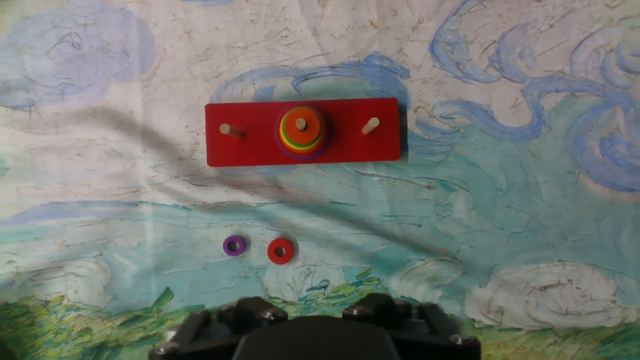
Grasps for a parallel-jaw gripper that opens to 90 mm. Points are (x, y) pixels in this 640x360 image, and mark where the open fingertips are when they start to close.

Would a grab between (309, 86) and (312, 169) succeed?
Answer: Yes

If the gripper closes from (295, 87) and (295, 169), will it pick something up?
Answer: Yes

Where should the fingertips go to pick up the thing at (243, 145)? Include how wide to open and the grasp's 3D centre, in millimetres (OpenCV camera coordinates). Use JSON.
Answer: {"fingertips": [[294, 83], [307, 173]], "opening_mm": 80, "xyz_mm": [-19, -42, 397]}

